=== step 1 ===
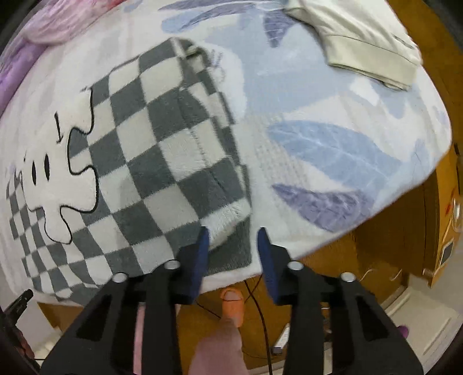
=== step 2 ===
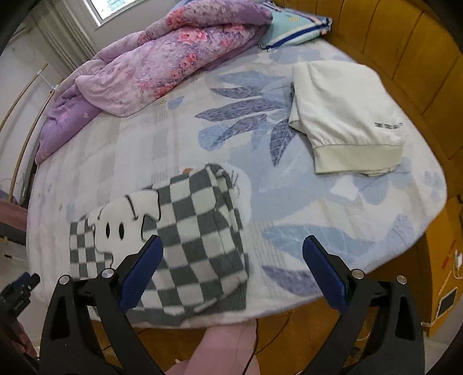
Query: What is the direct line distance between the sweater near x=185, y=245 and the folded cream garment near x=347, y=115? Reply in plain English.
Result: About 43.7 centimetres apart.
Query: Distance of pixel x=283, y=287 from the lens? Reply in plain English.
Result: That's 29.6 centimetres.
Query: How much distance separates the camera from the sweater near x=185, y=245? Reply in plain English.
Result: About 35.1 centimetres.
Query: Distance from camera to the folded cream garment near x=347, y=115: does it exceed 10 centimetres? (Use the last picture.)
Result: Yes.
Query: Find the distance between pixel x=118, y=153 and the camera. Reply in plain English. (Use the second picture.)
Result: Close to 50.3 centimetres.
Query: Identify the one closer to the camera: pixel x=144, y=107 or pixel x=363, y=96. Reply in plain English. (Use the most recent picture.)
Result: Pretty sure it's pixel x=363, y=96.
